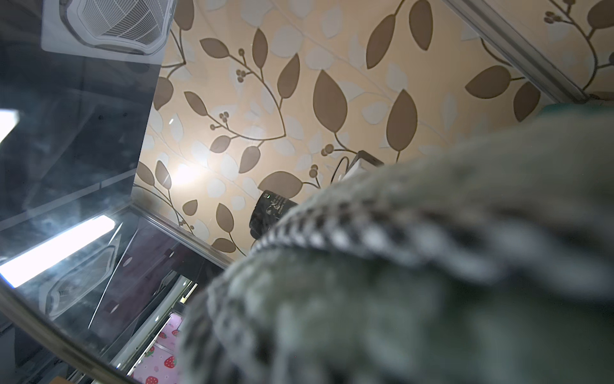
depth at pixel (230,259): 90 cm.
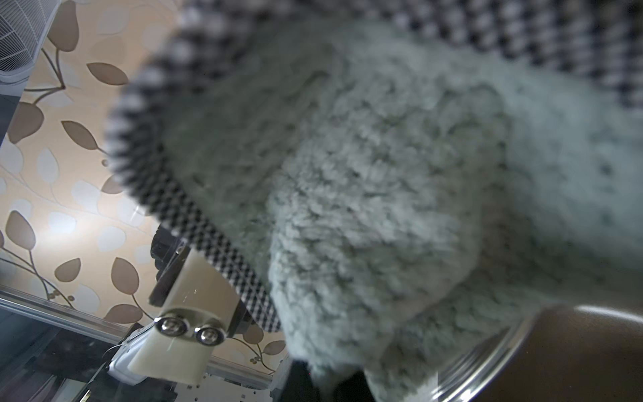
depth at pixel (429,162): 6 cm.
